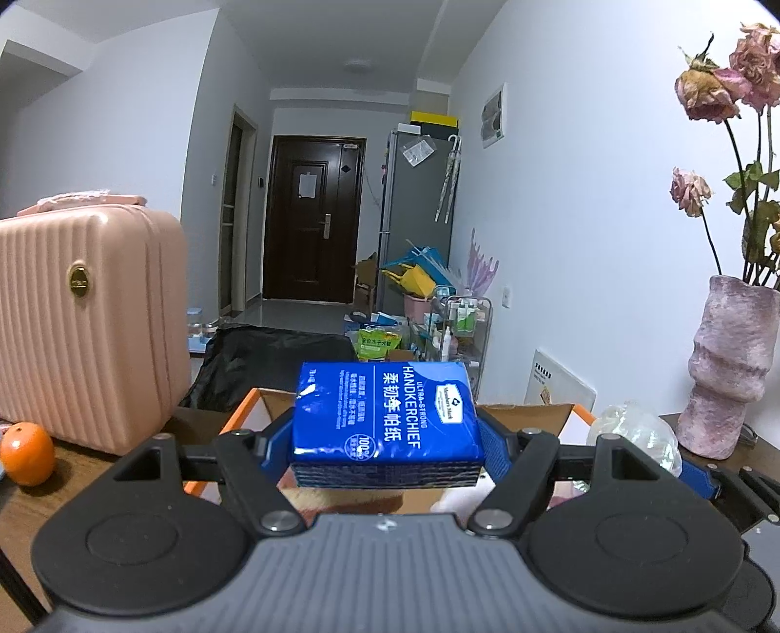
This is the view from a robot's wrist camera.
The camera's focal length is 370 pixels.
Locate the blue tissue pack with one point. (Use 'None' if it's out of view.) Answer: column 387, row 423
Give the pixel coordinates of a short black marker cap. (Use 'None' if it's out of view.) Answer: None
